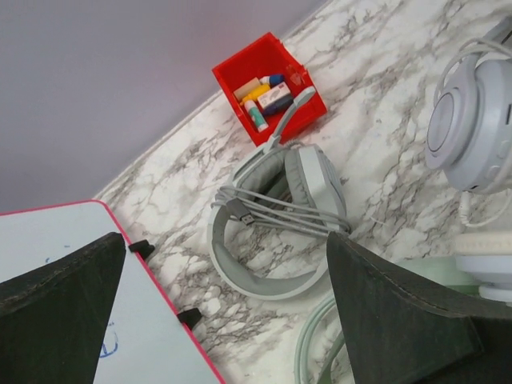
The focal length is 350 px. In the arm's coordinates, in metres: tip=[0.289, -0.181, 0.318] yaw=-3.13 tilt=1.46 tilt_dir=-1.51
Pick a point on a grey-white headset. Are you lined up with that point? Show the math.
Grey-white headset: pixel (286, 171)
Going straight down, the gripper lands at: (345, 348)
Offset right in the image ≈ -0.022 m
Offset up in the image ≈ 0.184 m
Image right, in the arm's axes = (cos(yaw), sin(yaw)) = (cos(-3.13), sin(-3.13)) = (-1.000, -0.012)
Image up, in the arm's axes = (-sin(yaw), cos(yaw)) = (0.012, -1.000)
Move = offset right · image right + offset up · image up = -0.022 · (-1.000, -0.012) + 0.184 · (0.012, -1.000) = (0.024, -0.184) m
New position = tip + move = (0.289, -0.181) + (0.024, -0.184) = (0.313, -0.365) m
Distance to move = √(0.024² + (-0.184)²) = 0.186 m
Lined up (within 0.02 m)? 0.186 ≥ 0.02, so no
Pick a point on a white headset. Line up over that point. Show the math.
White headset: pixel (486, 124)
Going straight down, the gripper lands at: (345, 348)
Offset right in the image ≈ 0.138 m
Offset up in the image ≈ 0.085 m
Image right, in the arm's axes = (cos(yaw), sin(yaw)) = (cos(-3.13), sin(-3.13)) = (-1.000, -0.012)
Image up, in the arm's axes = (-sin(yaw), cos(yaw)) = (0.012, -1.000)
Move = offset right · image right + offset up · image up = 0.138 · (-1.000, -0.012) + 0.085 · (0.012, -1.000) = (-0.137, -0.087) m
New position = tip + move = (0.289, -0.181) + (-0.137, -0.087) = (0.152, -0.268) m
Distance to move = √((-0.137)² + (-0.087)²) = 0.162 m
Lined up before the move (within 0.02 m)? 0.162 ≥ 0.02, so no
